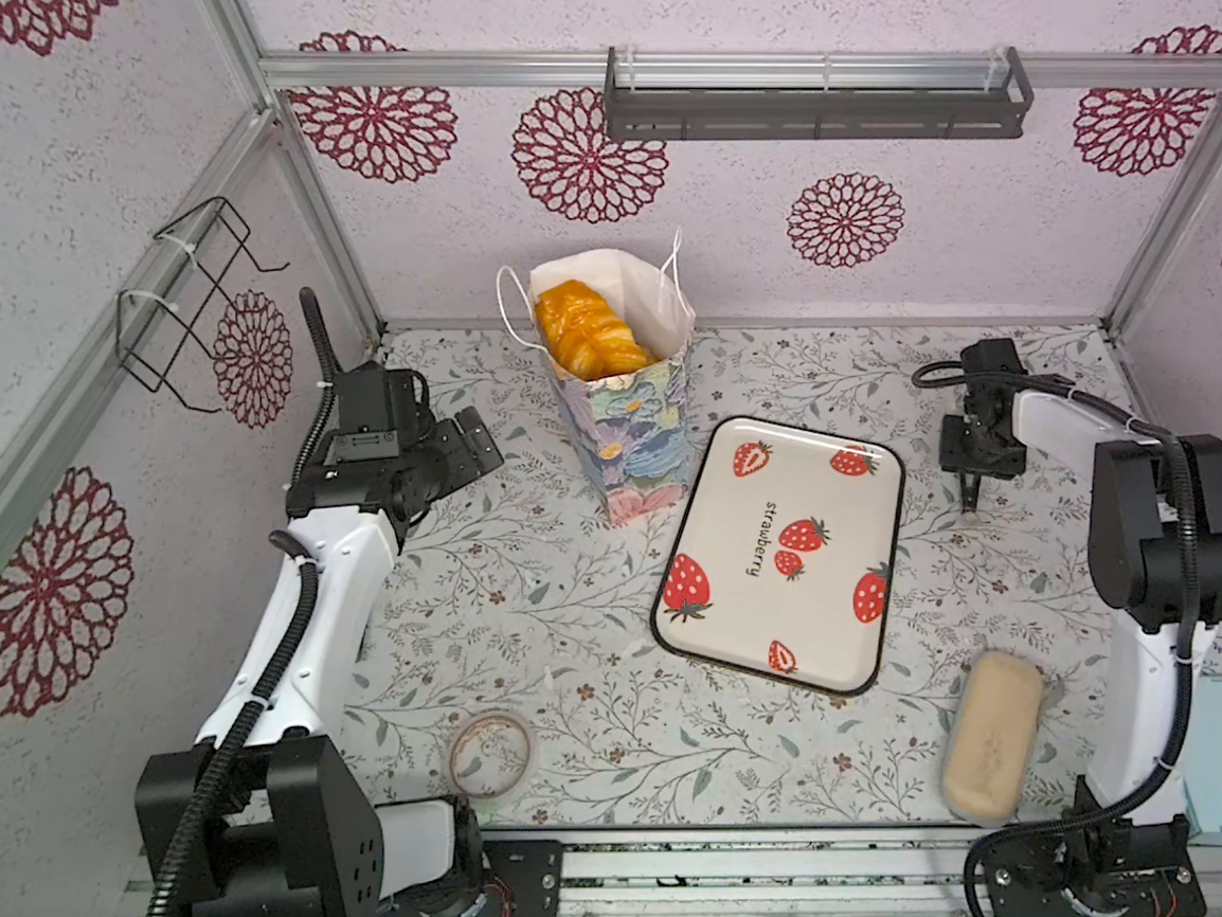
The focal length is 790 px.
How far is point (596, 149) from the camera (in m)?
1.057
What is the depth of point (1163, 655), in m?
0.597
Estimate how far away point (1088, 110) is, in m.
1.017
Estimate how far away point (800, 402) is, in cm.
114.3
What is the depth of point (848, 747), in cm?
84.4
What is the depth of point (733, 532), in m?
1.001
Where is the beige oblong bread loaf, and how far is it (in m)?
(998, 707), 0.838 m
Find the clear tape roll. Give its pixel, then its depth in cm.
(492, 747), 84.3 cm
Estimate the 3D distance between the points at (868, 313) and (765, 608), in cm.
54.8
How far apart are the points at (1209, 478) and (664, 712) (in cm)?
58.2
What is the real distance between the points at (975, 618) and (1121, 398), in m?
0.447
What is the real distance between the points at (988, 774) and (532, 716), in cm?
48.0
